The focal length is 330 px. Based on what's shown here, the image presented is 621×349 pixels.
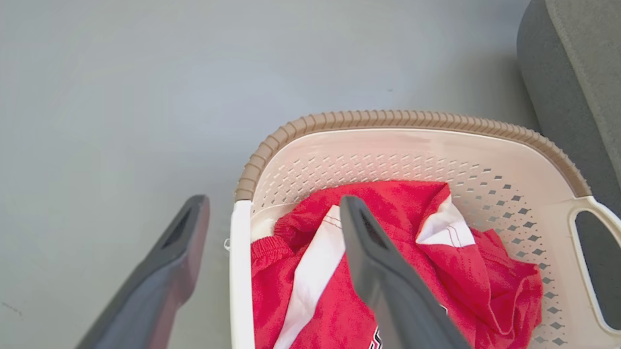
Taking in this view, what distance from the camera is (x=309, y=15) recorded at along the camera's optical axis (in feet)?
1.352

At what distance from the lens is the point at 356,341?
0.697 feet

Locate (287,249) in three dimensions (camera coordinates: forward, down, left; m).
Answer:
(0.243, 0.056, 0.017)

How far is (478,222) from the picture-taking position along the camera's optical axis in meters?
0.301

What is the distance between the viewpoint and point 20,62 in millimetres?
262

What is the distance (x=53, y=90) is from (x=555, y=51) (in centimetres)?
49.7

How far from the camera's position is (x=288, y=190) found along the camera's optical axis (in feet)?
0.810

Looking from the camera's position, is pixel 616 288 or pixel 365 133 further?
pixel 616 288

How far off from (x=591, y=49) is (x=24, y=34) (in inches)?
21.08

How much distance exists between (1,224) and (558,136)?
20.92 inches

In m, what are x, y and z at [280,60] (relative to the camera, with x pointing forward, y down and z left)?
(0.376, -0.129, 0.034)

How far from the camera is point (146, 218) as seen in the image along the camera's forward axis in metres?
0.272

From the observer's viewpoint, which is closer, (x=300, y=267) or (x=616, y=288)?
(x=300, y=267)

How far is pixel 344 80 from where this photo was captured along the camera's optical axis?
0.405 meters

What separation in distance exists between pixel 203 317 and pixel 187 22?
0.299 m

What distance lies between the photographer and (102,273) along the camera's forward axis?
246 millimetres

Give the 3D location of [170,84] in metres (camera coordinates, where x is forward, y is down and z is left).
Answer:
(0.316, -0.091, 0.139)

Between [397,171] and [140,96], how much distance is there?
0.797ft

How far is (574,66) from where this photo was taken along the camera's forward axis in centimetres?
35.3

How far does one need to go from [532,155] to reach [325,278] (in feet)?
0.565

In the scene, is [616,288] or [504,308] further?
[616,288]
